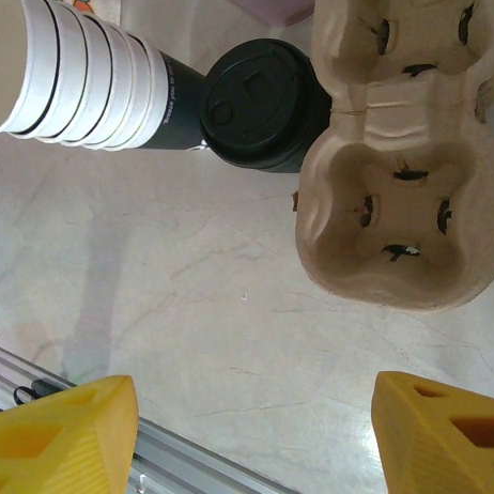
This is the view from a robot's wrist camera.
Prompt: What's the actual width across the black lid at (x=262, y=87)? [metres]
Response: The real width of the black lid at (x=262, y=87) is roughly 0.078 m.

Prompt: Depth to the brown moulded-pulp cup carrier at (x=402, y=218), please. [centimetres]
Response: Relative to the camera, the brown moulded-pulp cup carrier at (x=402, y=218) sits at a depth of 26.0 cm.

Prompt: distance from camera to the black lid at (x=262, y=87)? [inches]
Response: From the lens, the black lid at (x=262, y=87) is about 10.8 in away.

